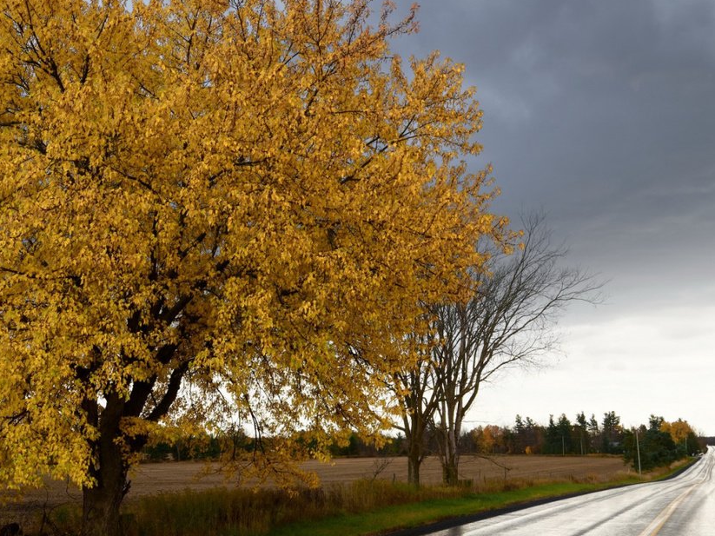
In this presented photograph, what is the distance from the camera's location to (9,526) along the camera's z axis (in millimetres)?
13190

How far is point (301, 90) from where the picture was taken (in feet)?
43.0

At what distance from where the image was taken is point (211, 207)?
10.7m

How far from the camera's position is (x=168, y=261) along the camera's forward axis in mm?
11306

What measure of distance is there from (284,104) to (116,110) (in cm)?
260

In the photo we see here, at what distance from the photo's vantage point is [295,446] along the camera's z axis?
14.7 meters

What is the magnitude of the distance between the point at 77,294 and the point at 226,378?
2949 millimetres

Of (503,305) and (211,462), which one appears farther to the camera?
(503,305)

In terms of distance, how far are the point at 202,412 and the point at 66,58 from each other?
720 centimetres

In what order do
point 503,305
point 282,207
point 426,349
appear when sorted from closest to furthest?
1. point 282,207
2. point 426,349
3. point 503,305

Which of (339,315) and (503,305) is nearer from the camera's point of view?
(339,315)

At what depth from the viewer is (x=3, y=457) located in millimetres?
10276

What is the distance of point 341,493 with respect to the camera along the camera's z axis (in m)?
22.9

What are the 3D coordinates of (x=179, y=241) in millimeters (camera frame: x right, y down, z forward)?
(-2957, -414, 11491)

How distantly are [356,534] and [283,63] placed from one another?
10889mm

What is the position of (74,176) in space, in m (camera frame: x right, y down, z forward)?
(-4.38, -1.39, 10.77)

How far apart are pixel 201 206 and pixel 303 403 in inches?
171

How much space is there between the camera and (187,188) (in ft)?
36.7

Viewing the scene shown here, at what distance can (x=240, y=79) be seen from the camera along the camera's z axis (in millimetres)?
11802

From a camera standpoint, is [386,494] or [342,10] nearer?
[342,10]

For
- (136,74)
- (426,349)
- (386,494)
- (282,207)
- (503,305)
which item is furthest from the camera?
(503,305)

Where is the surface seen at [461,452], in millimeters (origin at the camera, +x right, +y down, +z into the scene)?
(5757, 10205, 37510)

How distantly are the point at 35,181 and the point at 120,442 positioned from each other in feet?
17.2
